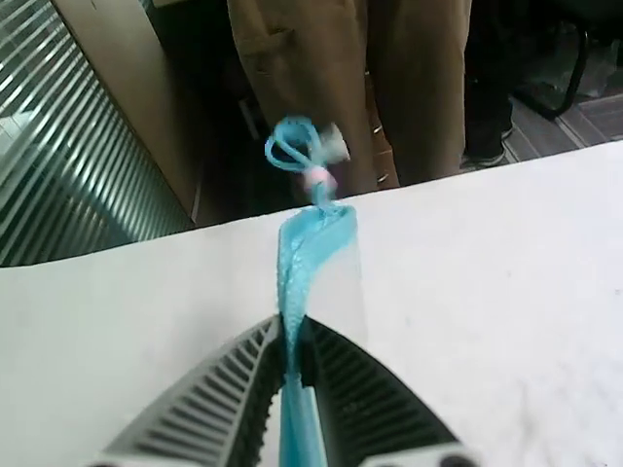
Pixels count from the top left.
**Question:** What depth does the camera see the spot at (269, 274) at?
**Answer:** About 463 mm.

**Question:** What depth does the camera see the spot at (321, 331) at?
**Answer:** About 125 mm.

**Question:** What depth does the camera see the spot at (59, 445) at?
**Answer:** About 384 mm.

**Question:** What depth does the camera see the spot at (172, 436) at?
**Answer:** About 83 mm.

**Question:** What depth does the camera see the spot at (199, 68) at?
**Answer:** About 1701 mm.

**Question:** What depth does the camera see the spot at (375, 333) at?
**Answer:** About 389 mm.

